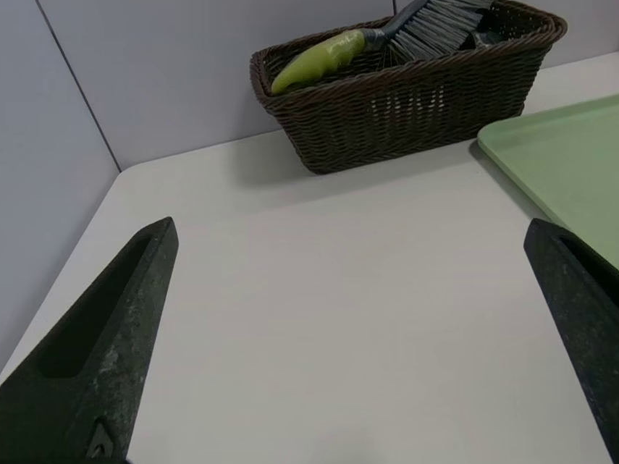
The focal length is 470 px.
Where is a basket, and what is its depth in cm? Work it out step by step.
Position in the image: (386, 110)
Endpoints: (272, 115), (549, 50)
Size in the image = sqrt((549 - 272)^2 + (115 - 50)^2) = 285 px
True size: about 25.6 cm
Distance from the camera = focal length * true size / size in the image = 470 * 25.6 / 285 = 42.2 cm
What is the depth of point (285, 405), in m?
0.272
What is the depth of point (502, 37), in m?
0.492
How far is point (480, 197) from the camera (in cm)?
39.9
